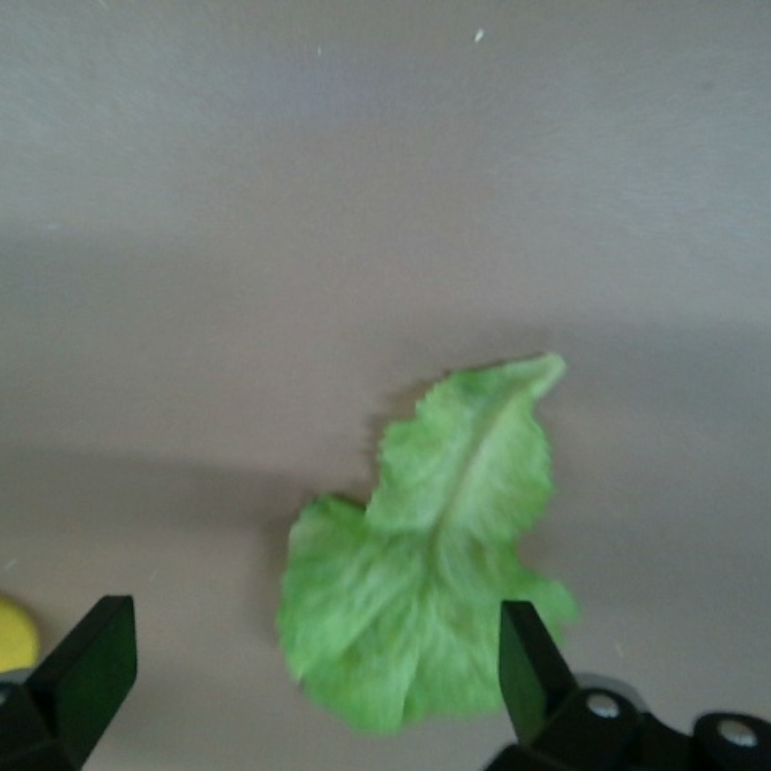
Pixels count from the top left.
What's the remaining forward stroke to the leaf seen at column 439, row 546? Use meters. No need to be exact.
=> about 0.06 m
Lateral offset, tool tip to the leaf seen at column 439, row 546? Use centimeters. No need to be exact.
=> right by 4 cm
